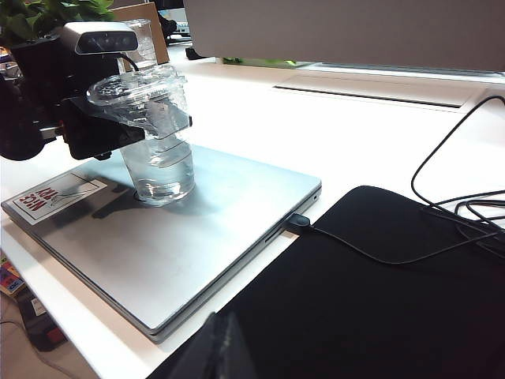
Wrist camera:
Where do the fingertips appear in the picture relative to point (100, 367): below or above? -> above
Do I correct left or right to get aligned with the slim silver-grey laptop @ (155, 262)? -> left
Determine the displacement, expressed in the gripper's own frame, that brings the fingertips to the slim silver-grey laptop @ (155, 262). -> left 0.081 metres, down 0.132 metres and forward 0.164 metres
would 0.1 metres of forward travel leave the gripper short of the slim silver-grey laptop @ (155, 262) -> yes
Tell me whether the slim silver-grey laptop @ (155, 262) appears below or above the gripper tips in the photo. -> above
